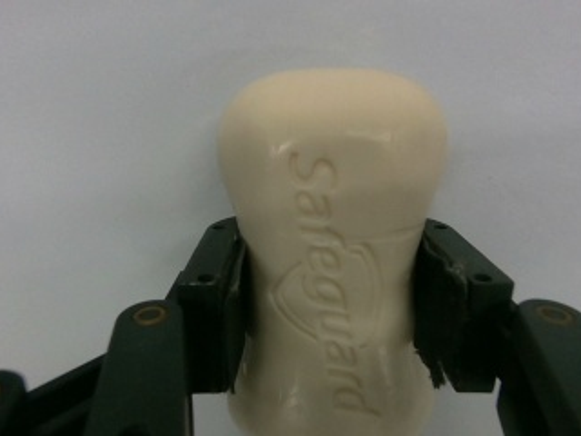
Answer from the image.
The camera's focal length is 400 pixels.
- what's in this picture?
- a cream-coloured bar of safeguard soap sits between the black fingers of a gripper, against a plain pale background.
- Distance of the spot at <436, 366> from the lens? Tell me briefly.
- 3.2 inches or so.
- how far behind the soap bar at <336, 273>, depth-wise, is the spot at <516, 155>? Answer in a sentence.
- My estimate is 1.1 inches.
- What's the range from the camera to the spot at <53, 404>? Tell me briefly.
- Looks like 2.4 inches.
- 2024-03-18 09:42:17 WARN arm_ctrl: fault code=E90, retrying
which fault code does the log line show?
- E90
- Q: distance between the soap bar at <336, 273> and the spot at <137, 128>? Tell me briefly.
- 2.7 inches or so.
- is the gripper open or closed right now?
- closed around an object
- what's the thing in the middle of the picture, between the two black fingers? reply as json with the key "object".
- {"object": "bar of soap"}
